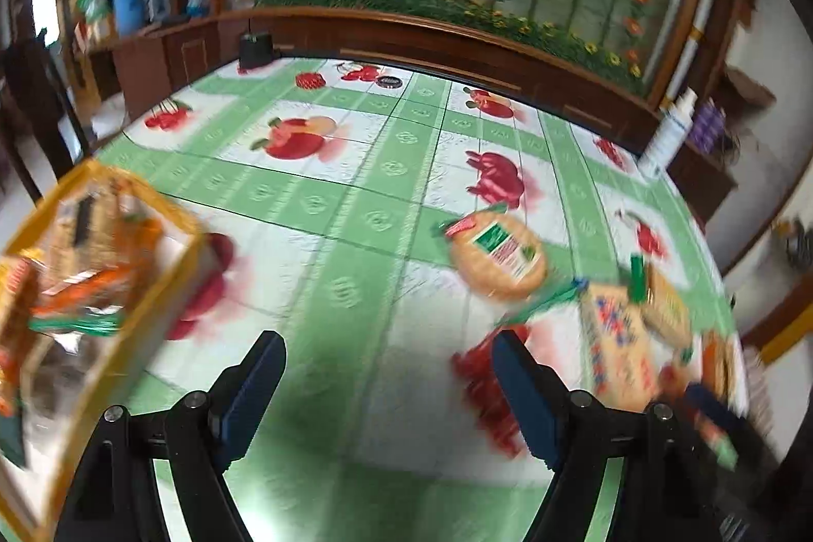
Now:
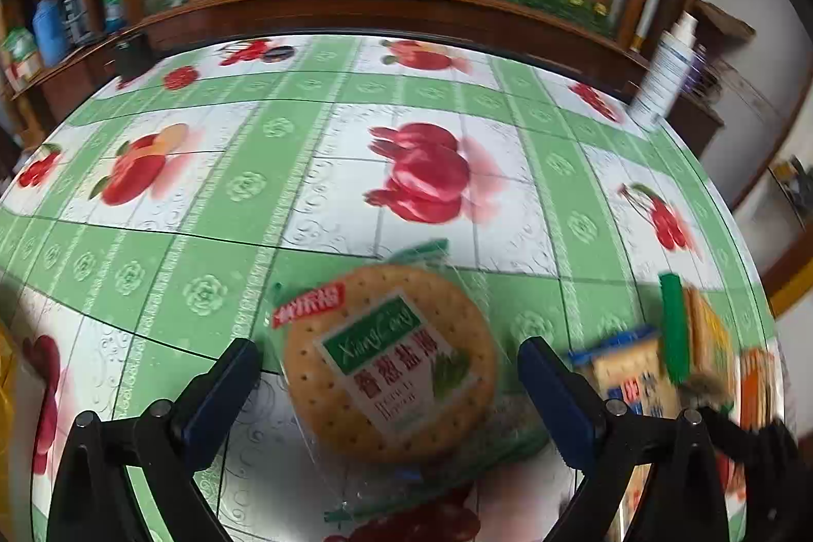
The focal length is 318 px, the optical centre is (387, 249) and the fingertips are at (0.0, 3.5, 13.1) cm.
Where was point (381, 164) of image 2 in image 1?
[474, 173]
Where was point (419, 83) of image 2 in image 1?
[492, 125]
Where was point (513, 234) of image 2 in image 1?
[546, 223]
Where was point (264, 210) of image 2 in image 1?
[409, 184]
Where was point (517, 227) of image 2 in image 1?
[549, 219]
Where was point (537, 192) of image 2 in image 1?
[561, 204]
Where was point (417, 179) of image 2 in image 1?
[494, 184]
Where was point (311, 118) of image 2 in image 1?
[427, 136]
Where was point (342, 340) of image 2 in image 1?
[482, 239]
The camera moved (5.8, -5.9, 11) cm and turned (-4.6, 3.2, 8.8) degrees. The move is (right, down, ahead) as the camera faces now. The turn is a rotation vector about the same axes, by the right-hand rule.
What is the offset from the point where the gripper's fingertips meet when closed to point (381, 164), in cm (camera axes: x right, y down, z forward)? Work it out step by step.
Same point in image 1: (474, 173)
Lens distortion: too large to triangulate
Depth by eye ≈ 18.0 cm
Right of the camera = (x − centre x) × depth ÷ focal length = (381 − 387) × 18.0 ÷ 318 = -0.3 cm
Down from the camera = (y − centre y) × depth ÷ focal length = (164 − 249) × 18.0 ÷ 318 = -4.8 cm
From the fingertips = (right, down, depth) − fingertips = (-0.3, -4.8, 18.0) − (0.0, 3.5, 13.1) = (-0.3, -8.3, 4.9) cm
Between the fingers? no
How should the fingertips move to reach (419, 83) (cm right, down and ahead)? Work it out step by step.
Same point in image 1: (492, 125)
Lens distortion: too large to triangulate
Depth by eye ≈ 24.5 cm
Right of the camera ≈ 2.7 cm
Down from the camera ≈ -14.2 cm
From the fingertips = (right, down, depth) − fingertips = (2.7, -14.2, 24.5) − (0.0, 3.5, 13.1) = (2.7, -17.7, 11.4) cm
Between the fingers? no
